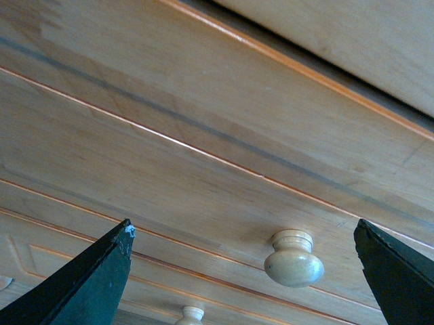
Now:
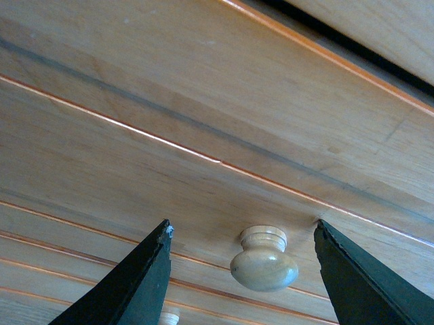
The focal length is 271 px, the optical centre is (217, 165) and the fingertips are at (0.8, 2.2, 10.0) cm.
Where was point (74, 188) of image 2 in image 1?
[133, 193]
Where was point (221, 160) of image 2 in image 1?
[263, 174]
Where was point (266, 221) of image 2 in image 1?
[296, 226]
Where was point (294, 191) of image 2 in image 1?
[323, 202]
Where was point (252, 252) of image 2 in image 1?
[285, 253]
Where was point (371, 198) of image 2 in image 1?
[389, 210]
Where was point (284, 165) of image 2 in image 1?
[316, 180]
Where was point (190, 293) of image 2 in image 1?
[218, 289]
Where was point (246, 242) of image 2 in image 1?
[278, 244]
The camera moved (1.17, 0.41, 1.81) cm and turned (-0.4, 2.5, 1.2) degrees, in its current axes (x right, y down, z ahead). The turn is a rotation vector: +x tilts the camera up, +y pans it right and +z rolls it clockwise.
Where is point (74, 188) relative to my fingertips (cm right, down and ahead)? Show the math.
Same point in image 1: (133, 193)
Lens distortion: small
With the camera's turn undone = (133, 193) rotated by (0.4, -2.5, -1.2) degrees = (121, 193)
Shift in x = 121 − 74 = 47 px
Pixels from centre = 121 − 217 = -96 px
Depth = (focal length × move right − pixels from centre × move ahead) ÷ shift = (271 × 1.17 − (-96) × 1.81) ÷ 47 = (317.07 − (-173.76)) ÷ 47 = 490.83 ÷ 47 = 10.4 cm
Right of the camera = (x − centre x) × depth ÷ focal length = (74 − 217) × 10.4 ÷ 271 = -5.5 cm
Down from the camera = (y − centre y) × depth ÷ focal length = (188 − 165) × 10.4 ÷ 271 = 0.9 cm
Offset = (right, down, depth) − fingertips = (-5.5, 0.9, 10.4) − (0.8, 2.2, 10.0) = (-6.3, -1.3, 0.4) cm
Is that point where the fingertips would close? no
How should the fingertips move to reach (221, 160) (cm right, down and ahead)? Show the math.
Same point in image 1: (263, 174)
Lens distortion: small
With the camera's turn undone = (263, 174) rotated by (0.4, -2.5, -1.2) degrees = (251, 171)
Shift in x = 251 − 221 = 30 px
Pixels from centre = 251 − 217 = 34 px
Depth = (focal length × move right − pixels from centre × move ahead) ÷ shift = (271 × 1.17 − 34 × 1.81) ÷ 30 = (317.07 − 61.54) ÷ 30 = 255.53 ÷ 30 = 8.5 cm
Right of the camera = (x − centre x) × depth ÷ focal length = (221 − 217) × 8.5 ÷ 271 = 0.1 cm
Down from the camera = (y − centre y) × depth ÷ focal length = (160 − 165) × 8.5 ÷ 271 = -0.2 cm
Offset = (right, down, depth) − fingertips = (0.1, -0.2, 8.5) − (0.8, 2.2, 10.0) = (-0.7, -2.4, -1.5) cm
Is that point where the fingertips would close? no
